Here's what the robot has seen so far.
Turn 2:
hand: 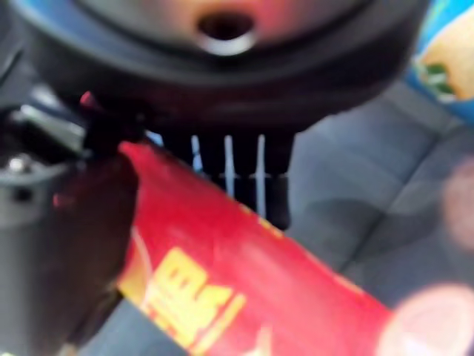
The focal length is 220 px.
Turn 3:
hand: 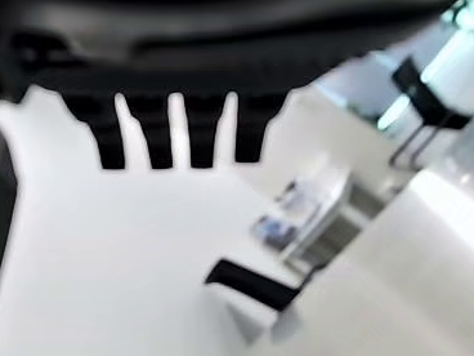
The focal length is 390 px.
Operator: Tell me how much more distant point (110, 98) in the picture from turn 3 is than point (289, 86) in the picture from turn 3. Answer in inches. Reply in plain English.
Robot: Roughly 0.9 inches.
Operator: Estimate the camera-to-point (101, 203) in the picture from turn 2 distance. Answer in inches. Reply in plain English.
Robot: It's roughly 2.6 inches from the lens.
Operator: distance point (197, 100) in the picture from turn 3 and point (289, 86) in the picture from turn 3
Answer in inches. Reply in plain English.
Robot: My estimate is 1.3 inches.
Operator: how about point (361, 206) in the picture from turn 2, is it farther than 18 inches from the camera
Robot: no
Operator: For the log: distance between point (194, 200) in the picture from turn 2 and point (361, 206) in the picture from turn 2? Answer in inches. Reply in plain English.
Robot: About 8.9 inches.
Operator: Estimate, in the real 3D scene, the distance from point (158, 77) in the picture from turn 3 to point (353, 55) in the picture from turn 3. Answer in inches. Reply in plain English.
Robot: Somewhere around 1.3 inches.
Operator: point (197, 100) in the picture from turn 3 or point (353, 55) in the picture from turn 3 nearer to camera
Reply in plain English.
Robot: It's point (353, 55) in the picture from turn 3.
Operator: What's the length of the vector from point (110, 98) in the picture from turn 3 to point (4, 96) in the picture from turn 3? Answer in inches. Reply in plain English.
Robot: My estimate is 1.3 inches.
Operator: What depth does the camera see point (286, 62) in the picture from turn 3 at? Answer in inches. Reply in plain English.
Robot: I'd say 2.7 inches.
